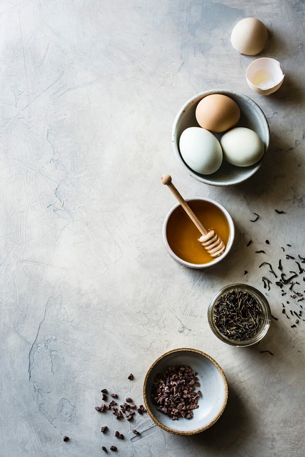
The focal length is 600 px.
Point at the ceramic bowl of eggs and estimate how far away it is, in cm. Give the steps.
Position in the image: (220, 137)
Opposite edges: (174, 120), (266, 154)
Apparent size = √((266 − 174)² + (154 − 120)²) = 98 px
Physical size ≈ 11.9 cm
Depth = focal length × physical size ÷ apparent size = 600 × 11.9 ÷ 98 = 72.9 cm
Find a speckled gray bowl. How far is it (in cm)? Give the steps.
Position in the image: (245, 120)
Opposite edges: (195, 95), (249, 177)
Apparent size = √((249 − 195)² + (177 − 95)²) = 98 px
Physical size ≈ 12.2 cm
Depth = focal length × physical size ÷ apparent size = 600 × 12.2 ÷ 98 = 74.7 cm
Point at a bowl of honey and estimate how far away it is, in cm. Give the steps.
Position in the image: (190, 234)
Opposite edges: (170, 254), (225, 209)
Apparent size = √((225 − 170)² + (254 − 209)²) = 71 px
Physical size ≈ 9.2 cm
Depth = focal length × physical size ÷ apparent size = 600 × 9.2 ÷ 71 = 77.7 cm
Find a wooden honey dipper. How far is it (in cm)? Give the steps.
Position in the image: (206, 234)
Opposite edges: (163, 175), (220, 255)
Apparent size = √((220 − 163)² + (255 − 175)²) = 98 px
Physical size ≈ 12.3 cm
Depth = focal length × physical size ÷ apparent size = 600 × 12.3 ÷ 98 = 75.3 cm
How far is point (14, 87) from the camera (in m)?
0.816
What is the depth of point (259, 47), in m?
0.786
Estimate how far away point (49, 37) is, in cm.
81.4
